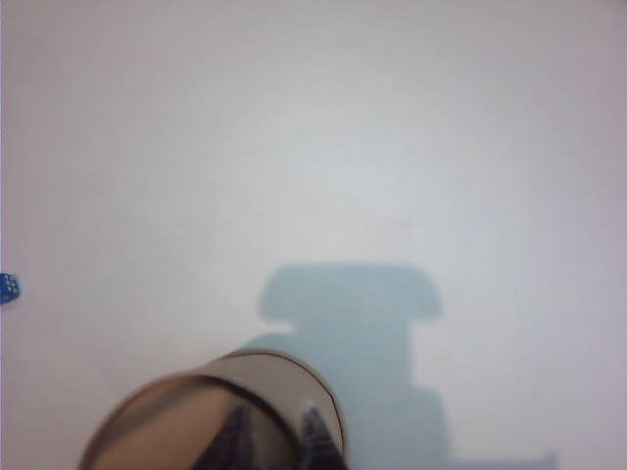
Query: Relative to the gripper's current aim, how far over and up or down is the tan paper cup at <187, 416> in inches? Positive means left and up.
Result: (+0.9, -0.4)
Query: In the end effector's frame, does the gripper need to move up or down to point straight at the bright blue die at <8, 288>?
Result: down
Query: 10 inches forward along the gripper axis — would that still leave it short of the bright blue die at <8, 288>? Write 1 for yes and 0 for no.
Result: 0
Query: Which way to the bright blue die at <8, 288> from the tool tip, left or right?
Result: left
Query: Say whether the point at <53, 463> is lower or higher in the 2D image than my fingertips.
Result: lower
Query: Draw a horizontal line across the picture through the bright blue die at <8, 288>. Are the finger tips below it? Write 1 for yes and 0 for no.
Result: 1
